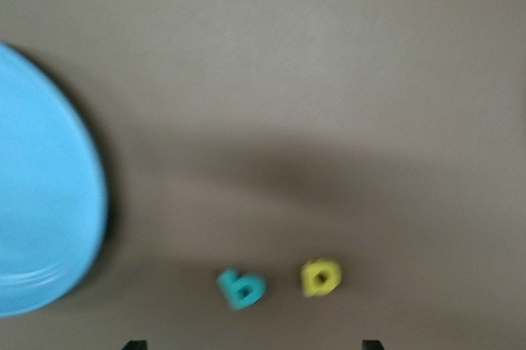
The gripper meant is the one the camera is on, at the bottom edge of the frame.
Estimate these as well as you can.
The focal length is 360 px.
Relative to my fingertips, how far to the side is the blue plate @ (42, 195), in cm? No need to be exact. Maybe 16cm left.
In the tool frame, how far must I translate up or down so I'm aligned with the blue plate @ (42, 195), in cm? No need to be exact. It's 7cm up in the gripper's frame.
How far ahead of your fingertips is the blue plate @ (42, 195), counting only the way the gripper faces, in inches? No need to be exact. 4in along the approach axis.
